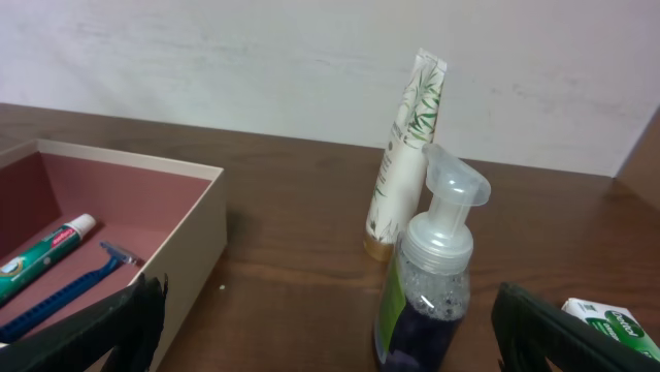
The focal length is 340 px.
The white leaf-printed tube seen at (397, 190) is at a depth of 31.4 centimetres.
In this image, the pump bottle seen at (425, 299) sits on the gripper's right.
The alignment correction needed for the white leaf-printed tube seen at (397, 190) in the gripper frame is 6.5 centimetres to the right and 6.4 centimetres down.
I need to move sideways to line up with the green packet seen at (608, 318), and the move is 24.0 centimetres to the right.
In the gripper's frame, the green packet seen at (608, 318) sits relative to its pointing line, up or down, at 15.1 centimetres down.
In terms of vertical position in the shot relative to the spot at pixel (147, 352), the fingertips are further up.
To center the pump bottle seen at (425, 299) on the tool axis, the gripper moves 5.6 centimetres to the right and 6.8 centimetres down.
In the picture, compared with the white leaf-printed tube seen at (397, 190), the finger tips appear lower.
